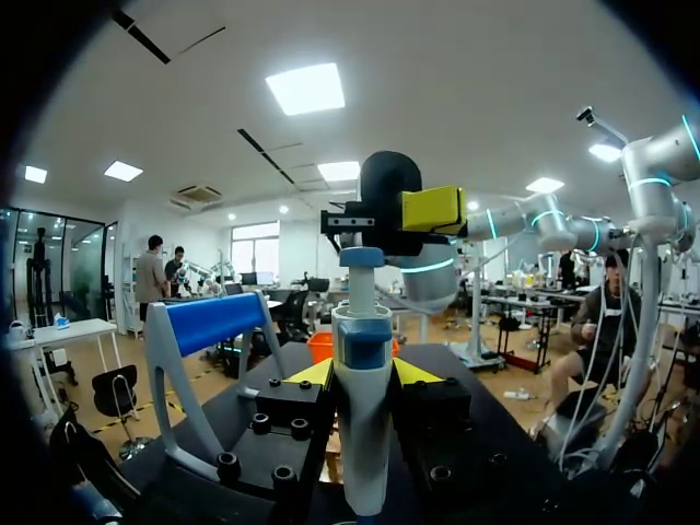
Prompt: What's the depth of point (x=438, y=120) in this frame?
Response: Its depth is about 2.01m.

Prompt: What depth would a depth sensor at the camera report for point (x=462, y=108)?
Response: Maybe 1.73m.

Prompt: How far does the camera sit from point (x=186, y=171)?
Response: Estimated at 2.44m.

Prompt: Point (x=242, y=377) is how far from the camera?
Response: 0.48m, roughly.

Prompt: Point (x=242, y=377) to point (x=186, y=171), how far?
Response: About 3.48m apart.

